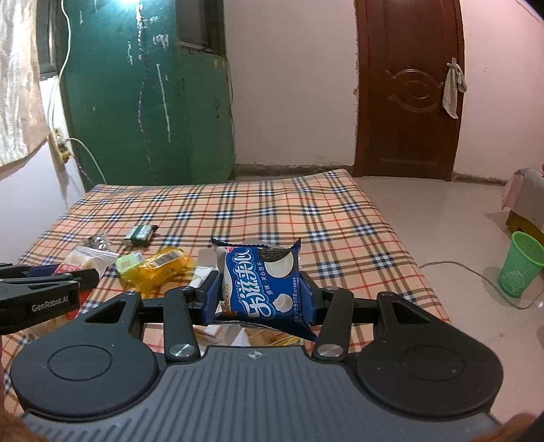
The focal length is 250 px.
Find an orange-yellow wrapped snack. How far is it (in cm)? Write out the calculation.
Location: (159, 268)
Opposite edges: (148, 257), (166, 282)
Span in pixels = √((166 − 148)² + (282 − 257)²) = 31 px
Actual span ≈ 4.8 cm
Depth = focal length × actual span ÷ span in pixels = 250 × 4.8 ÷ 31 = 38.7 cm
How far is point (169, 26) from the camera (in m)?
0.647
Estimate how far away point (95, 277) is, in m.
0.187
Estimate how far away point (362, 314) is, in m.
0.082
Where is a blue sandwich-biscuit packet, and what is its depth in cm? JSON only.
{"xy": [263, 284], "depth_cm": 12.2}
